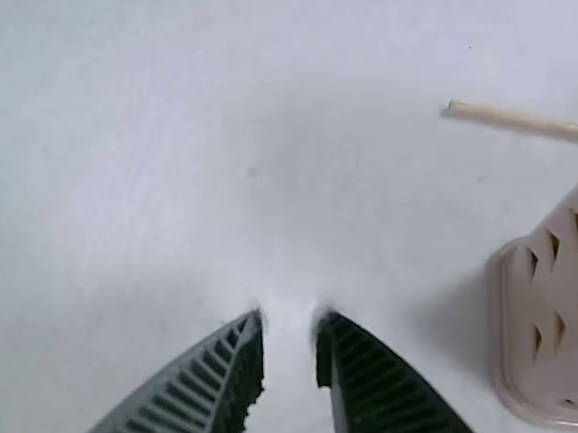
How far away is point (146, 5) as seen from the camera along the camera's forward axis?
0.827 ft

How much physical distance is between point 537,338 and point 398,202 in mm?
75

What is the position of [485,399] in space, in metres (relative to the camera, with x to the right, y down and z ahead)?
(0.074, 0.069, 0.197)

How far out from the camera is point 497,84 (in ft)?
0.798

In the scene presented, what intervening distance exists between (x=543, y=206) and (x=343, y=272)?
91mm

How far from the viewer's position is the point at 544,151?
0.232 meters

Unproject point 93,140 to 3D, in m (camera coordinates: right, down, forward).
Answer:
(-0.085, -0.033, 0.226)

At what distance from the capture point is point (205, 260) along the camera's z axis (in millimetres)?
211

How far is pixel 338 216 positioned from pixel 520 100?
0.337 feet

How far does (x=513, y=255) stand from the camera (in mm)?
205

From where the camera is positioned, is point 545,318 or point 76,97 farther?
point 76,97

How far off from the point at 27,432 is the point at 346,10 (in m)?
0.228

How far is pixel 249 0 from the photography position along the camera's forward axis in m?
0.257

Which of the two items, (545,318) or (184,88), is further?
(184,88)

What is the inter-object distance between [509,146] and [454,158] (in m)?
0.026

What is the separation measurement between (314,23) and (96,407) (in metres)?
0.195

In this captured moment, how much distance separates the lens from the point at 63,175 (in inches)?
8.66

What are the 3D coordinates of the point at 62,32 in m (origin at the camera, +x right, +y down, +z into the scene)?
(-0.107, -0.087, 0.244)

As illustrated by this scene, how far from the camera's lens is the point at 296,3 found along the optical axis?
0.257 m

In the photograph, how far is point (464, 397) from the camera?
19.7 cm
